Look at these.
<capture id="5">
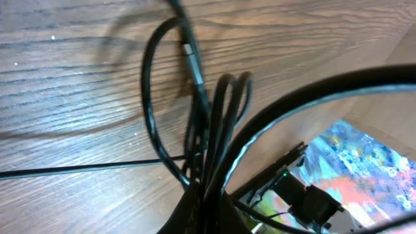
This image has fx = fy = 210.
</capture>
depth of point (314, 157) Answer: 1.079 metres
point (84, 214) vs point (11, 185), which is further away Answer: point (84, 214)
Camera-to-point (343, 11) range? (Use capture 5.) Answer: 0.277 metres
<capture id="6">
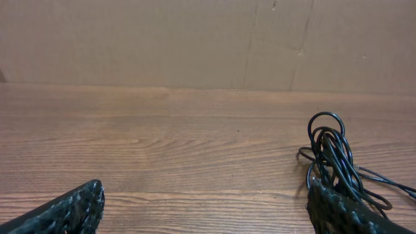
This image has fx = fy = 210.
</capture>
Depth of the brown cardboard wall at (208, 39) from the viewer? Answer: 0.551 metres
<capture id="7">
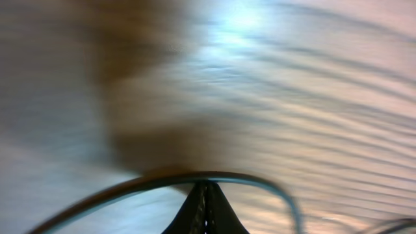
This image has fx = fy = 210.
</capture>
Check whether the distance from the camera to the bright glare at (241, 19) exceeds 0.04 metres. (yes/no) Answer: yes
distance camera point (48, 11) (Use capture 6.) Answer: 0.494 metres
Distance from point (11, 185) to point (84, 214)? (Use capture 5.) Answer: 0.075 metres
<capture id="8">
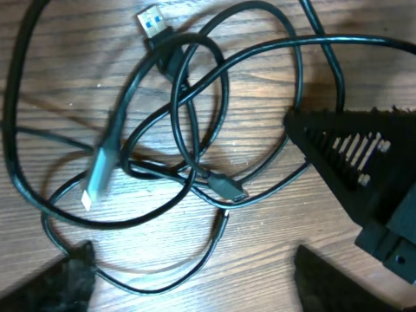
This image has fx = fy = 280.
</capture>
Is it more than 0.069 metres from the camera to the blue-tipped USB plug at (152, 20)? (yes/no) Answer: yes
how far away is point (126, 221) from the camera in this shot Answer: 0.202 metres
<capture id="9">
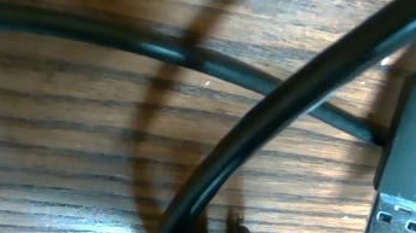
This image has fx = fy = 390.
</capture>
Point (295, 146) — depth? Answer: 0.087 metres
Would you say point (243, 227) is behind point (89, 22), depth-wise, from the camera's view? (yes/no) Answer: yes
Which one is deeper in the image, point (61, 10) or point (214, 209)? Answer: point (214, 209)
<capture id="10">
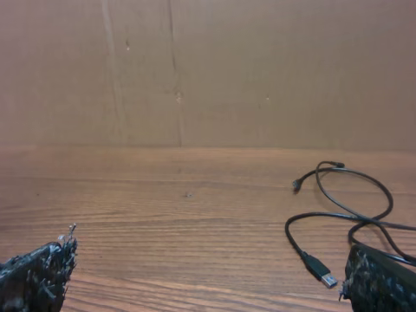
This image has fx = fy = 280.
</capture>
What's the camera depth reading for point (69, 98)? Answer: 0.654 metres
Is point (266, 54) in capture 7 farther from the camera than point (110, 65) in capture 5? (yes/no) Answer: no
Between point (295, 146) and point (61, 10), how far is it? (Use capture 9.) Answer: 0.055 metres
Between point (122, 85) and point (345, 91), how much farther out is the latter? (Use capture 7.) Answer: 0.021 metres
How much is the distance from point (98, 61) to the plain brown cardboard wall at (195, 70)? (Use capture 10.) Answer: 0.215 metres
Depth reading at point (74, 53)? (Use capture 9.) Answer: 0.067 metres
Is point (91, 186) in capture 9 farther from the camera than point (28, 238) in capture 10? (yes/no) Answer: no
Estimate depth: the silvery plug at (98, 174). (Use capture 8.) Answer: 0.163 metres
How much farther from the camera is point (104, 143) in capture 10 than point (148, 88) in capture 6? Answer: 0.095 metres
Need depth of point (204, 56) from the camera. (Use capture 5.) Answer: 0.164 metres
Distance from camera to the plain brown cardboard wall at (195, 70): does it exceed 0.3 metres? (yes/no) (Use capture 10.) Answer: yes
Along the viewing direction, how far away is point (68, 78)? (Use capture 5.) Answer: 0.110 metres
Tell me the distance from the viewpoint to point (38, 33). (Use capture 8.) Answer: 0.135 metres
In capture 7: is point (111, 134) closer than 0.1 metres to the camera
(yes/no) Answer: yes
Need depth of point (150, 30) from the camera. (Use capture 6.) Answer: 0.531 metres
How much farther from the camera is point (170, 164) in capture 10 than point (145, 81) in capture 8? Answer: 0.418 metres
